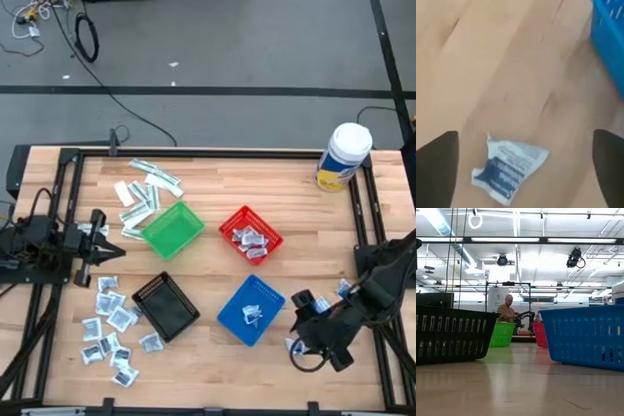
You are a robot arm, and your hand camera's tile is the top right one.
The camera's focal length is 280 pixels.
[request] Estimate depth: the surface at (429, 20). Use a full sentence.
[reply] The depth of the surface at (429, 20) is 9 inches.
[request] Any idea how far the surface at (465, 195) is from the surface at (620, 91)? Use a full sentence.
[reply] Going straight from the surface at (465, 195) to the surface at (620, 91) covers 5 inches.
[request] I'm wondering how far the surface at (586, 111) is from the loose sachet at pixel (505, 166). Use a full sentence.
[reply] The loose sachet at pixel (505, 166) and the surface at (586, 111) are 3 inches apart.
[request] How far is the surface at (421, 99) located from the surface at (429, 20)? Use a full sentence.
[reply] Between the surface at (421, 99) and the surface at (429, 20), the distance is 3 inches.
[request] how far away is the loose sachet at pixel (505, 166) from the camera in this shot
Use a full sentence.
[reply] The z-distance from the camera to the loose sachet at pixel (505, 166) is 8 inches.
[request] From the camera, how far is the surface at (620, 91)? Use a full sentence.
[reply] The distance between the lens and the surface at (620, 91) is 9 inches.
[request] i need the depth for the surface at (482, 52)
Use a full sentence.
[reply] The depth at the surface at (482, 52) is 9 inches.
